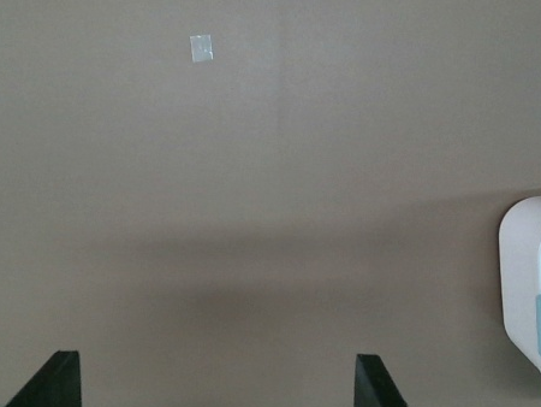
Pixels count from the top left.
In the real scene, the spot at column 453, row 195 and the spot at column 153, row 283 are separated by 38.8 cm, point to point.
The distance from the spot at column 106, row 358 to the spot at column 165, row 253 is 16.1 cm.
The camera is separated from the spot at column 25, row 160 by 55.7 cm.
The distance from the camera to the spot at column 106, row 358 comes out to 59.9 cm.
